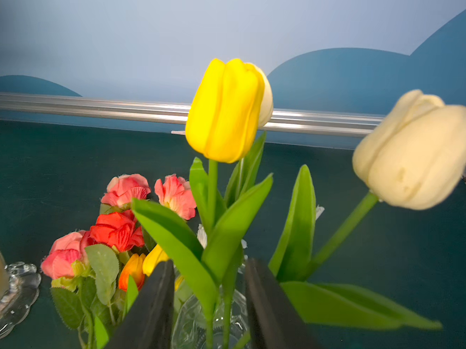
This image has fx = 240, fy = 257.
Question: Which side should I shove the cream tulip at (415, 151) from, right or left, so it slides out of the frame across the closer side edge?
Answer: left

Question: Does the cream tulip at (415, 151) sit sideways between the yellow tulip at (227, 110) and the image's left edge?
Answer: no

